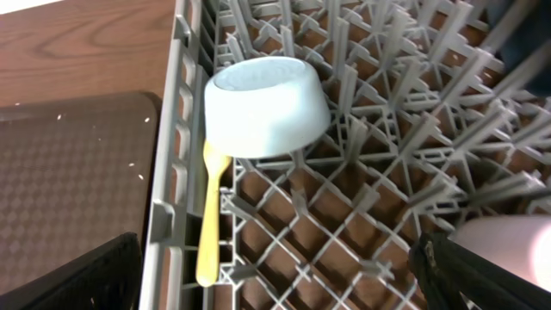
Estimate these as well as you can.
The real-world width of the white bowl @ [267, 110] is close to 0.101 metres.
Measured from the camera, the white bowl @ [267, 110] is 0.210 metres away.
